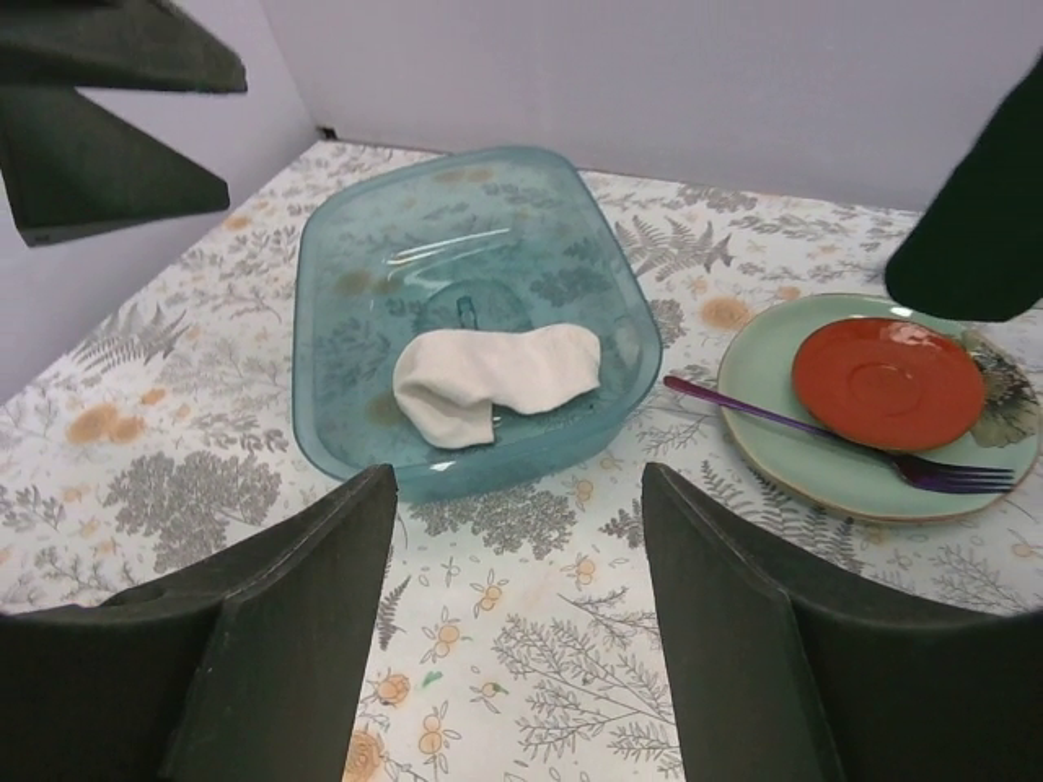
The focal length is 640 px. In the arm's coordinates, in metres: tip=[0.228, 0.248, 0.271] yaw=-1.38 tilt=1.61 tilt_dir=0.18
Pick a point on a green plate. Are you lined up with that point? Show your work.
Green plate: at (835, 476)
Where the gripper would land if it went straight down: (605, 756)
Error right in the image ≈ 0.159 m
Error up in the image ≈ 0.150 m
Image right, in the arm's axes = (cos(yaw), sin(yaw)) = (cos(-1.38), sin(-1.38)) = (0.190, -0.982)
Image up, in the arm's axes = (-sin(yaw), cos(yaw)) = (0.982, 0.190)
Move = error right × image right + error up × image up = 0.159 × (0.190, -0.982) + 0.150 × (0.982, 0.190) = (0.178, -0.128) m
Goal = tip + move = (0.228, 0.248) + (0.178, -0.128) = (0.406, 0.120) m
Length of the move = √(0.178² + (-0.128)²) = 0.219 m
Lined up (within 0.02 m)? 0.219 ≥ 0.02, so no
